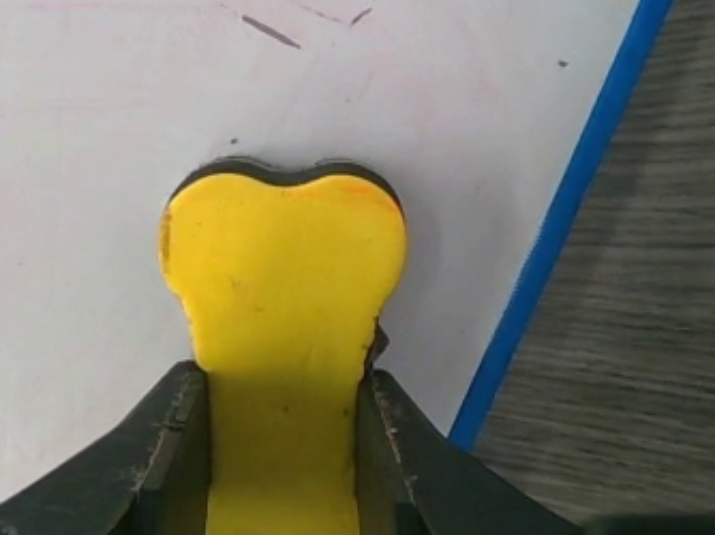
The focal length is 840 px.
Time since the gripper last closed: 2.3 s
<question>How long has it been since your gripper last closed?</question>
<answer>2.3 s</answer>
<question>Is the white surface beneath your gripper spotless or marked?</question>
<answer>It is marked with a few dark streaks and specks.</answer>
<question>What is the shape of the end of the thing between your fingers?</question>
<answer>Two rounded lobes, like a bone's end</answer>
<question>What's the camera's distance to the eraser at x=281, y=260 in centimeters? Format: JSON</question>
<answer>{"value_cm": 12.8}</answer>
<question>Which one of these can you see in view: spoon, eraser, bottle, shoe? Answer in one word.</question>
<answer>Eraser</answer>
